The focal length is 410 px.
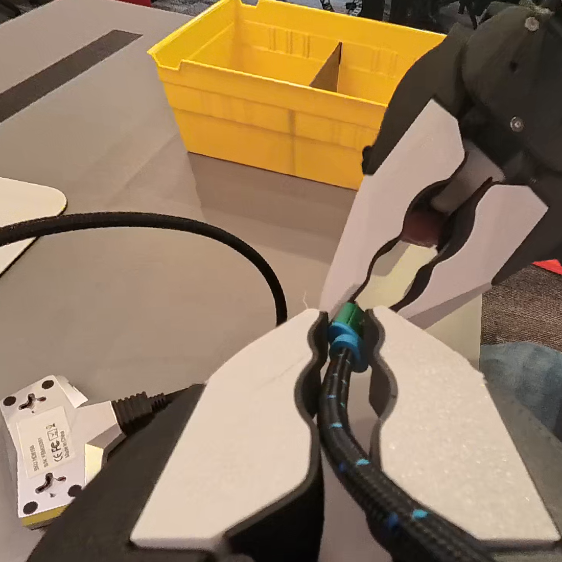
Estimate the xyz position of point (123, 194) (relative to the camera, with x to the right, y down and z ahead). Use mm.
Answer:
(-154, -82, 478)

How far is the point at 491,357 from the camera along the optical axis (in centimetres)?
36.5

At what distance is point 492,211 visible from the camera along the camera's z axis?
0.160m

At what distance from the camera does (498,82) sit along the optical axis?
0.164 meters

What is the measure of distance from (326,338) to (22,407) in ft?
0.821

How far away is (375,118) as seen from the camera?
411mm

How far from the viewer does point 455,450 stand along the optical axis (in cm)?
6.8

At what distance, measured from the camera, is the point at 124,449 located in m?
0.079

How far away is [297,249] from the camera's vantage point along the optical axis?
41.7cm

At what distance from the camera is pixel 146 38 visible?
2.513 feet

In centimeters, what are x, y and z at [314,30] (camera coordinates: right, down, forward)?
(5.2, -30.6, 57.5)

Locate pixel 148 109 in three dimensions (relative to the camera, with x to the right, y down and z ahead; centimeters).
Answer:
(-15.8, -21.0, 60.6)

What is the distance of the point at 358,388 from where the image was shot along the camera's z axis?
11.94 inches
